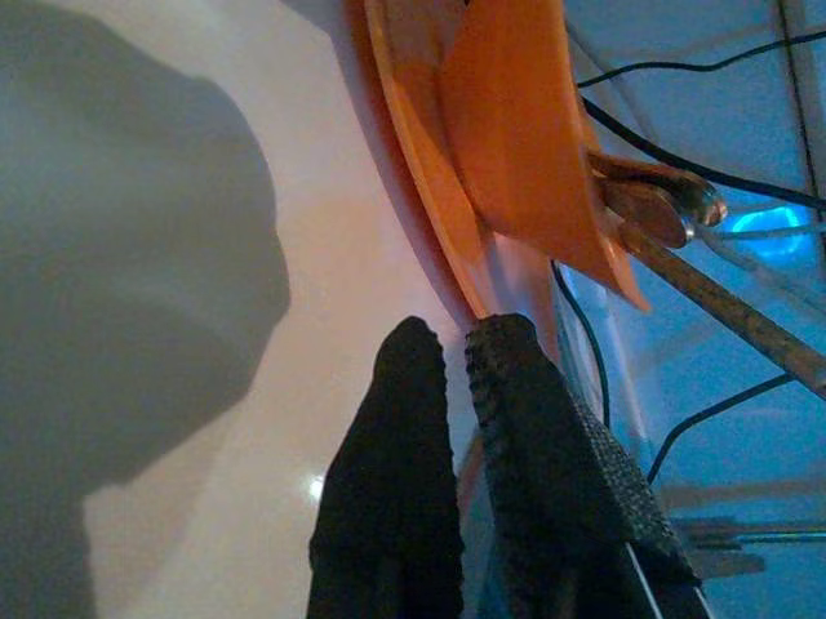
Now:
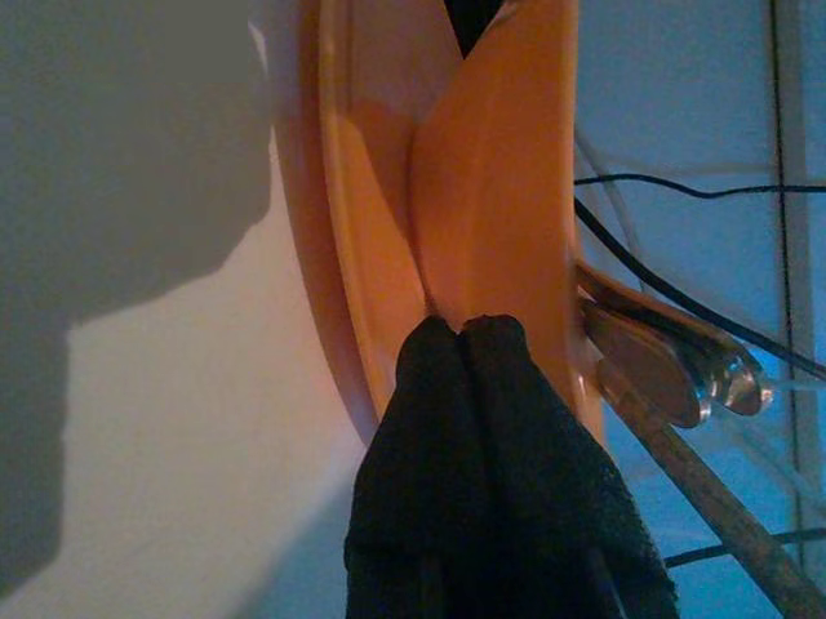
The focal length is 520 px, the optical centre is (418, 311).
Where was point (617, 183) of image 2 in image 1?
[624, 76]
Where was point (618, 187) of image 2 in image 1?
[626, 79]
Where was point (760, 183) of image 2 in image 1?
[764, 42]
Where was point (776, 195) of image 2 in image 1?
[782, 50]
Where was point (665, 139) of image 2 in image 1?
[662, 23]
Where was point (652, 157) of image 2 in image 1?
[652, 43]
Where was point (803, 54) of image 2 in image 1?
out of view
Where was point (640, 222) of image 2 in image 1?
[651, 108]
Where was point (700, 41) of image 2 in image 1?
out of view
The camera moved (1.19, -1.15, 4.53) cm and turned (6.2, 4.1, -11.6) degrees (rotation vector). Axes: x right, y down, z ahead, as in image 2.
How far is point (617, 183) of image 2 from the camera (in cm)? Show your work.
In image 1: (624, 76)
Lens distortion: small
With the camera's turn undone = (624, 76) rotated by (-6.2, -4.1, 11.6) degrees = (610, 185)
Disparity in x = 610 - 617 = -7 px, too small to triangulate
Estimated depth ~ 37.6 cm
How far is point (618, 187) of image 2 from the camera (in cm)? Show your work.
In image 1: (626, 79)
Lens distortion: small
With the camera's turn undone = (626, 79) rotated by (-6.2, -4.1, 11.6) degrees = (611, 188)
Disparity in x = 611 - 618 = -7 px, too small to triangulate
Estimated depth ~ 37.6 cm
